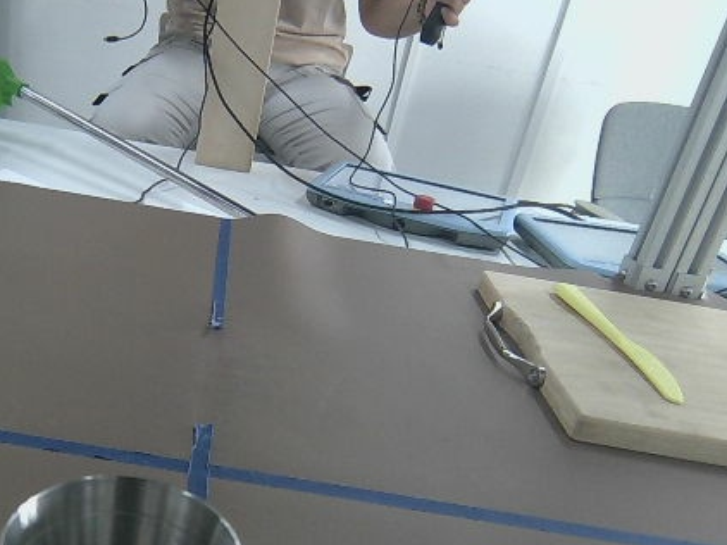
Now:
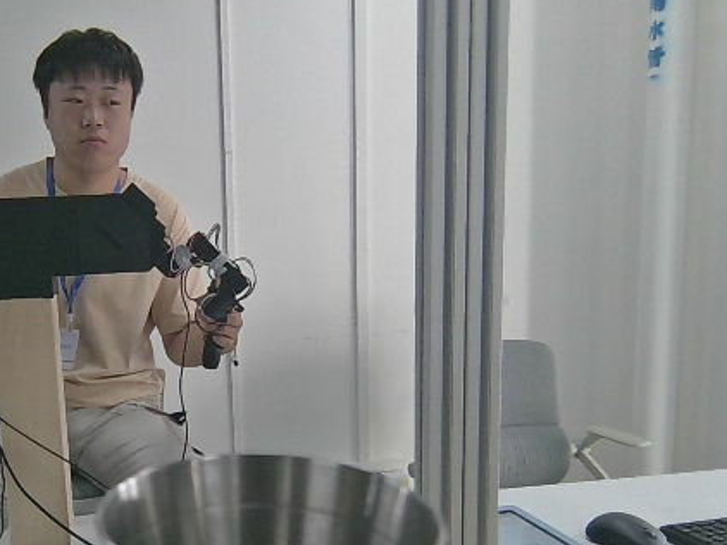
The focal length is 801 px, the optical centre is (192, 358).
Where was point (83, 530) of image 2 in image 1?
[261, 164]
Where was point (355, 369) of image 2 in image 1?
[529, 114]
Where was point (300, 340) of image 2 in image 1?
[482, 67]
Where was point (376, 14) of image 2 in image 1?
out of view
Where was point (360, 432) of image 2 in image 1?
[511, 181]
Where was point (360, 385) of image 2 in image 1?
[528, 132]
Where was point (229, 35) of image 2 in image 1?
out of view
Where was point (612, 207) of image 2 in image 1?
out of view
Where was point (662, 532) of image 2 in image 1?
out of view
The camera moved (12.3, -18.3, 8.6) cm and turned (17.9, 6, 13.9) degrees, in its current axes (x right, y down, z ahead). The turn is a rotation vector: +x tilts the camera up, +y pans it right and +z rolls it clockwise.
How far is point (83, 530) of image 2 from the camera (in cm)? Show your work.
In image 1: (261, 164)
Lens distortion: small
Corrected for the turn = (261, 164) rotated by (-17.9, -6, -13.9) degrees = (159, 415)
Parallax in y = 415 - 530 = -115 px
Pixels from centre = 415 - 358 = 57 px
Depth = (focal length * move down - pixels from centre * move ahead) / parallax = (801 * (-18.3) - 57 * 8.6) / (-115) = (-14658.3 - 490.2) / (-115) = -15148.5 / (-115) = 131.7 cm
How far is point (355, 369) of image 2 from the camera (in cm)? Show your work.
In image 1: (529, 114)
Lens distortion: small
Corrected for the turn = (529, 114) rotated by (-17.9, -6, -13.9) degrees = (386, 316)
Parallax in y = 316 - 369 = -53 px
Pixels from centre = 316 - 358 = -42 px
Depth = (focal length * move down - pixels from centre * move ahead) / parallax = (801 * (-18.3) - (-42) * 8.6) / (-53) = (-14658.3 - (-361.2)) / (-53) = -14297.1 / (-53) = 269.8 cm
